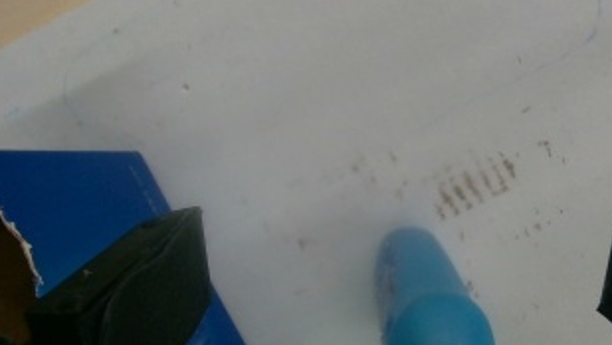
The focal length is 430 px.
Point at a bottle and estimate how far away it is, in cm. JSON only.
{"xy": [438, 338], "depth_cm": 18.8}
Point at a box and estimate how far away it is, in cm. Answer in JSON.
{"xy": [38, 207], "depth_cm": 21.6}
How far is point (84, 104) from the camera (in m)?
0.341
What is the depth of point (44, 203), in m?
0.221
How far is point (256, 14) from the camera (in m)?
0.332
